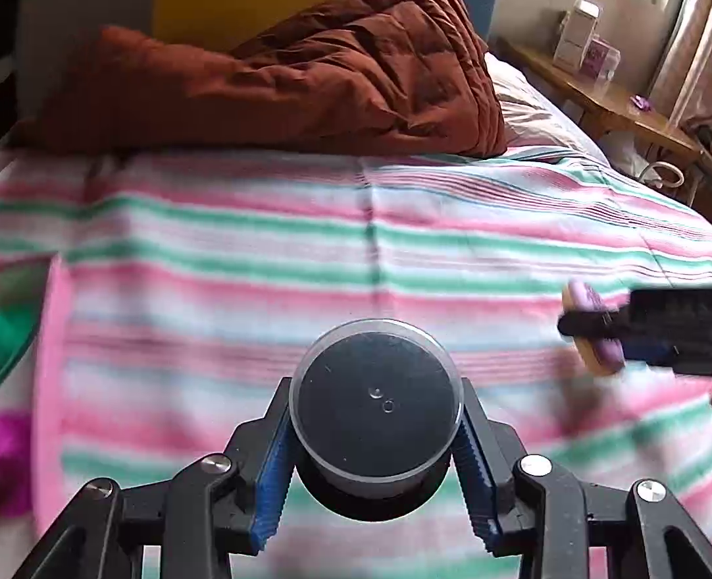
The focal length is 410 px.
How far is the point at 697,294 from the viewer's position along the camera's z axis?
0.128 metres

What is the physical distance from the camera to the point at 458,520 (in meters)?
0.163

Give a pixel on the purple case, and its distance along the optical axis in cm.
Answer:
[609,355], 19.9 cm

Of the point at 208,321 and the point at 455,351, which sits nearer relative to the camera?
the point at 208,321

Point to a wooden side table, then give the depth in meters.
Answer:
[601,96], 0.788 meters

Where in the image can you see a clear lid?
[377,406]

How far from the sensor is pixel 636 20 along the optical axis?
38.30 inches

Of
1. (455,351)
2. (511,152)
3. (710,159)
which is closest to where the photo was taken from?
(455,351)

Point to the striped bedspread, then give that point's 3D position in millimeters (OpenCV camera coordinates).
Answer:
(318,241), at (-26, -32, 273)

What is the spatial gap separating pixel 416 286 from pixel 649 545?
223 millimetres

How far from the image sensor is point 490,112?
0.415m

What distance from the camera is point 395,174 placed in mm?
335

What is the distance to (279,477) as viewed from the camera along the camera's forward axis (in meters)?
0.084

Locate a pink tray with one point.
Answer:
[48, 346]

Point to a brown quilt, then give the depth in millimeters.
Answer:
(285, 83), 300 millimeters

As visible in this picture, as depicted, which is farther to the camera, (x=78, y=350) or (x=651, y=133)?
(x=651, y=133)

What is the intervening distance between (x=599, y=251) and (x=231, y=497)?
383 millimetres

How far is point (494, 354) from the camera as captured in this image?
0.781 feet

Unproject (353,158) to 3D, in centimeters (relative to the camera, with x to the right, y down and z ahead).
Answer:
(-0.3, -11.7, 35.2)

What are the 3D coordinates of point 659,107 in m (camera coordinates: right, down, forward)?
(1.161, -0.699, 1.119)

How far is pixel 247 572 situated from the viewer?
13.1 cm

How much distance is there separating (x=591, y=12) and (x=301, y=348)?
110.7 centimetres

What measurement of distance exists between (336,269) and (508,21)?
1.189m
